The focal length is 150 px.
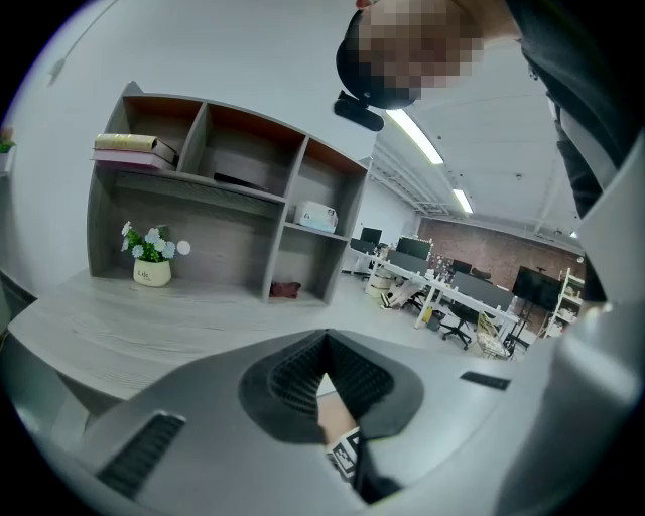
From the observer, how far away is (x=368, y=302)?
2378 millimetres

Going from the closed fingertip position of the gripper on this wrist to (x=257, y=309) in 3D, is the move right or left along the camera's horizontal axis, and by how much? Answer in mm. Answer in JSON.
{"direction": "left", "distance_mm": 202}

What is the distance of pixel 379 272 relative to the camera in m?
2.768

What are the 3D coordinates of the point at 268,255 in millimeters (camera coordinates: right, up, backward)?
(-178, 9, -477)

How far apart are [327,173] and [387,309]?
2345mm

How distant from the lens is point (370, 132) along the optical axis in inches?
22.32

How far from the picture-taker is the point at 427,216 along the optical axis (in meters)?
4.316

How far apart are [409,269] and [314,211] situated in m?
2.179

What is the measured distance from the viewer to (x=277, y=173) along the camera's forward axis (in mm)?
466

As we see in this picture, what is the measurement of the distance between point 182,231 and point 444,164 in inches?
141.00

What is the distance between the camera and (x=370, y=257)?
284.4cm

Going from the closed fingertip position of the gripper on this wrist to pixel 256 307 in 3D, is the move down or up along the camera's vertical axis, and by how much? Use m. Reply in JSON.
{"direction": "down", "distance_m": 0.097}

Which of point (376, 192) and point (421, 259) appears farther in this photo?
point (376, 192)

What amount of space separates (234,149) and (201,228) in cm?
27.6

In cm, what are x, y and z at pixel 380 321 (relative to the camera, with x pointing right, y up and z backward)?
(76.5, -85.2, -185.0)

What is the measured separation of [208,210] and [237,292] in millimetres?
288

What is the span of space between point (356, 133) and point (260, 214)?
53.4 centimetres

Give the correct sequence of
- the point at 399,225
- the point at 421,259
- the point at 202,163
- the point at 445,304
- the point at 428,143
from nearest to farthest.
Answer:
the point at 202,163
the point at 428,143
the point at 421,259
the point at 445,304
the point at 399,225

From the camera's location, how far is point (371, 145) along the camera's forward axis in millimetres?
591

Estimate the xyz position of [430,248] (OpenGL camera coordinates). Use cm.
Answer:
(160.5, 14.6, -196.7)

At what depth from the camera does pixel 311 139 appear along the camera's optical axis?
0.380m

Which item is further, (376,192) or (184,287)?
(376,192)

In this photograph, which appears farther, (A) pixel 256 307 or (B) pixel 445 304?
(B) pixel 445 304

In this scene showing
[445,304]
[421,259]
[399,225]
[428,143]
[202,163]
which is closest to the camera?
[202,163]

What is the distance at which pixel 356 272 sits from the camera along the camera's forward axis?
3.910 meters

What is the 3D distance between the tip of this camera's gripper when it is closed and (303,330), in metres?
0.322

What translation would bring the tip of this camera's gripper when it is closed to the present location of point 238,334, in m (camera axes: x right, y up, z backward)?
(-0.203, -0.122, -0.190)
